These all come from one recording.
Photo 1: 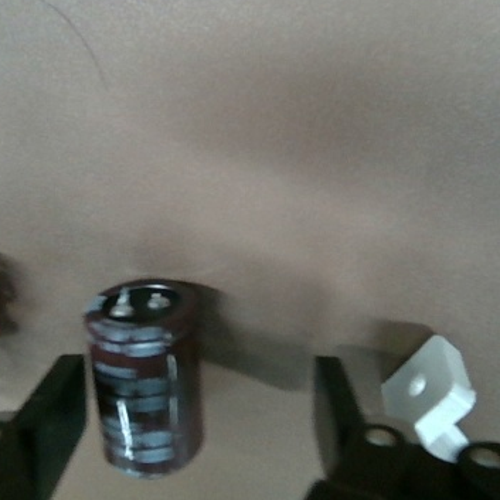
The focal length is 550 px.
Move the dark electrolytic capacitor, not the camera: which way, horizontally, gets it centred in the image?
Right.
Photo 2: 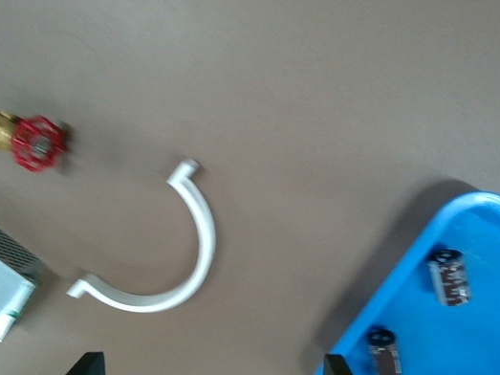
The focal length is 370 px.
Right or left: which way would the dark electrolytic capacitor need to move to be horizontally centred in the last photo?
Left.
